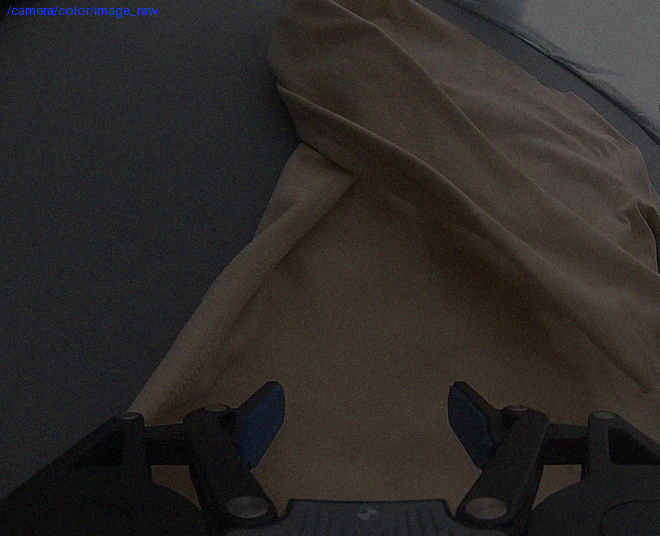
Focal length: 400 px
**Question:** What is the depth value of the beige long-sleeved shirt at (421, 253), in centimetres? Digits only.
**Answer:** 22.3

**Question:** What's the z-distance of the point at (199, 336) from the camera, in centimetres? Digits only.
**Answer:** 15.7

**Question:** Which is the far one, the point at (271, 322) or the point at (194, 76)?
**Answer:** point at (194, 76)

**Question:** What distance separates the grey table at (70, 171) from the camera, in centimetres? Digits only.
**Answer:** 20.1

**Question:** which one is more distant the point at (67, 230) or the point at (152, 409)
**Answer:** point at (67, 230)

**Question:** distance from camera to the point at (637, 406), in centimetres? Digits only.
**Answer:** 21.2

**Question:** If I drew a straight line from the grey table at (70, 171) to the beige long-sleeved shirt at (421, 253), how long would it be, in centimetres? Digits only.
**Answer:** 21.4

